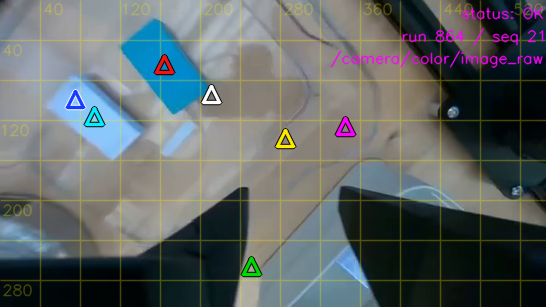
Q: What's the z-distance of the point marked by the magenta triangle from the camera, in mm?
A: 249
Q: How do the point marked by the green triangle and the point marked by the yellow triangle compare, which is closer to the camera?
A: point marked by the yellow triangle
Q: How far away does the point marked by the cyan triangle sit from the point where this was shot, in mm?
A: 213
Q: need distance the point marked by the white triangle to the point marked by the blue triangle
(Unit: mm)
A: 102
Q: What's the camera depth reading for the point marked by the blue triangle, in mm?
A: 208
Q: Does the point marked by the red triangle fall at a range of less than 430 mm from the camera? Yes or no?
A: yes
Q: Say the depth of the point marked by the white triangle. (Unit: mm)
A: 232
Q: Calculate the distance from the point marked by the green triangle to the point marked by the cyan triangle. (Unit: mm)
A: 201
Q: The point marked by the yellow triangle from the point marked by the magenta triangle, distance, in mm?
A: 56
